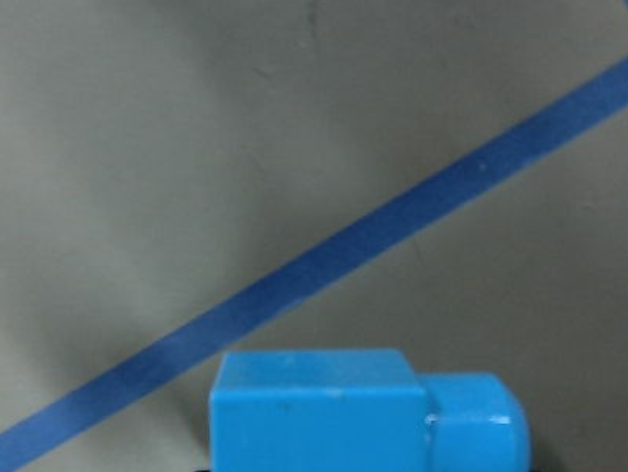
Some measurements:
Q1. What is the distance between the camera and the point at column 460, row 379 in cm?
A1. 14.0 cm

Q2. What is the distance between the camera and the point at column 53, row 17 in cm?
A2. 17.2 cm

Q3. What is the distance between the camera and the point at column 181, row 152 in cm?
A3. 17.4 cm

